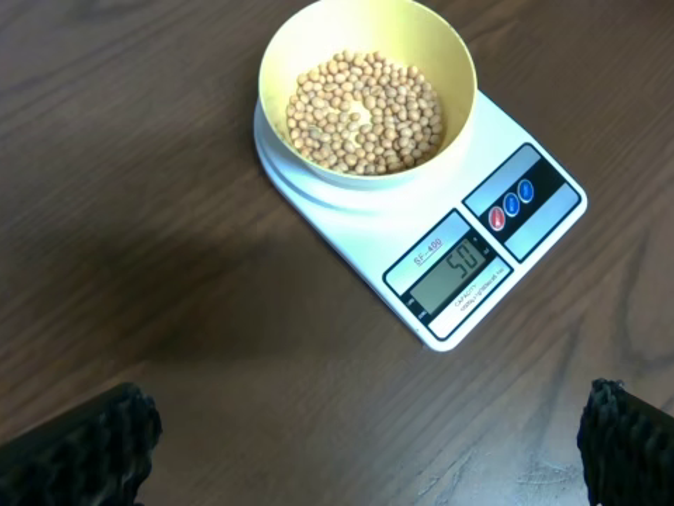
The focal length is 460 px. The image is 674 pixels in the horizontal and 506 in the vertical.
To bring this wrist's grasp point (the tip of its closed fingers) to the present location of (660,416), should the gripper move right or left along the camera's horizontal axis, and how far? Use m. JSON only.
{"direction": "right", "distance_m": 0.049}

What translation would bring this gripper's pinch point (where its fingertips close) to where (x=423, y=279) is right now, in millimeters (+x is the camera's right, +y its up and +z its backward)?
(47, 18, -183)

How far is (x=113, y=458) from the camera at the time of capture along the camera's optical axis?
0.278ft

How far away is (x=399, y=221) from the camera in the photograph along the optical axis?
285 millimetres

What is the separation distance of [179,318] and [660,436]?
271 millimetres

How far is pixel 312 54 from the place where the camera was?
289mm

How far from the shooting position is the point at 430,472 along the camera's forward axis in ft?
0.858

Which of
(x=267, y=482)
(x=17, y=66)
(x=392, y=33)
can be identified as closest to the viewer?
(x=267, y=482)

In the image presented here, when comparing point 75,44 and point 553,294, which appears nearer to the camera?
point 553,294

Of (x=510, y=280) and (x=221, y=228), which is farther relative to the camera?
(x=221, y=228)

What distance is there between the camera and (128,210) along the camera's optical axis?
12.53 inches

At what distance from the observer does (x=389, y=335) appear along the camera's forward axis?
0.940ft

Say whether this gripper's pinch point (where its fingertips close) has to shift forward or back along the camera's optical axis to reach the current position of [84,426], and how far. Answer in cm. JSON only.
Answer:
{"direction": "back", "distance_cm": 1.9}

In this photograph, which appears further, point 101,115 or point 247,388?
point 101,115

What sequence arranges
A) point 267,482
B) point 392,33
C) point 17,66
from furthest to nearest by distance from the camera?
point 17,66 > point 392,33 > point 267,482

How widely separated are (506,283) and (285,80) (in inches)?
7.25

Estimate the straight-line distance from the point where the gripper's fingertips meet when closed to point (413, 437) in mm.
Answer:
193

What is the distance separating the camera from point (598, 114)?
1.090 ft

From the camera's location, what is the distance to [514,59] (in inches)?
13.75

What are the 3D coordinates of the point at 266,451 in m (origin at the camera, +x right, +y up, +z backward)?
(-0.041, -0.116, -0.269)

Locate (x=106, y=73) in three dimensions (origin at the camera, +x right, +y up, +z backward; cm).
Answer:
(-17.2, 13.4, -35.3)

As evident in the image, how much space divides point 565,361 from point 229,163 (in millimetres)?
261

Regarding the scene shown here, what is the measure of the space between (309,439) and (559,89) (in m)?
0.311

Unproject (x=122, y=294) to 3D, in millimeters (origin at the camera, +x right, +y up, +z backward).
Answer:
(-136, -26, -300)

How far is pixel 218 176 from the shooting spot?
1.064 ft

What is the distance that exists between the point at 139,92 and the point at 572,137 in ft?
1.060

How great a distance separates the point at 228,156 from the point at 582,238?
0.833ft
